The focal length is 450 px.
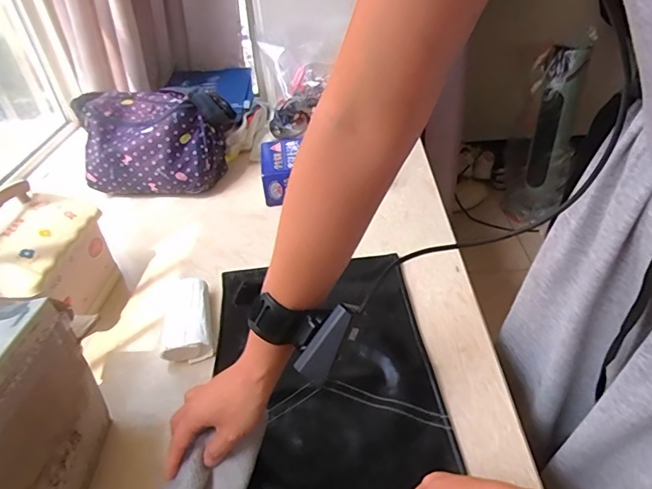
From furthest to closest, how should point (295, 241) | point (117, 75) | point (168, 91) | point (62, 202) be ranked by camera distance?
point (117, 75), point (168, 91), point (62, 202), point (295, 241)

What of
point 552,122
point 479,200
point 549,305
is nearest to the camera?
point 549,305

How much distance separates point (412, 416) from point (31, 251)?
51.2cm

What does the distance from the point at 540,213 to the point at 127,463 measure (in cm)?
169.6

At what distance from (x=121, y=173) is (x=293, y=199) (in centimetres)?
70.4

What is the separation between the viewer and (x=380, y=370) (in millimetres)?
553

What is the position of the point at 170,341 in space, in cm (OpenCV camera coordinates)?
(-20.8, 13.0, 60.7)

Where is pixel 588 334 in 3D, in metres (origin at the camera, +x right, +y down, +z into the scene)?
(0.262, 0.090, 0.451)

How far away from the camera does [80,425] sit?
450 mm

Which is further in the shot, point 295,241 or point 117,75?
point 117,75

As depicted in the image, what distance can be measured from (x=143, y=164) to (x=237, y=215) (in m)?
0.21

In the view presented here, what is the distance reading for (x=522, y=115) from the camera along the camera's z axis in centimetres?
183.4

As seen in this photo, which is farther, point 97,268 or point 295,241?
point 97,268

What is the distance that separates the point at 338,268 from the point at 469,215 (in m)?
1.63

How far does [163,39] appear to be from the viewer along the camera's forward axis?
1.09 m

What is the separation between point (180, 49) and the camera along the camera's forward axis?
1135 mm

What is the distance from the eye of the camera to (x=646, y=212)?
13.28 inches

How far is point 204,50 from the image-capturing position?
1168mm

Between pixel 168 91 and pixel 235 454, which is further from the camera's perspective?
pixel 168 91

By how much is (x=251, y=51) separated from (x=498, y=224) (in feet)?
3.99

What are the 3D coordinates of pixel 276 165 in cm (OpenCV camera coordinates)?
(-9.6, -15.2, 87.8)

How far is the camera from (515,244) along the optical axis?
178.2 cm

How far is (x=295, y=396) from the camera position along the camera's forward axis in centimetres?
53.2
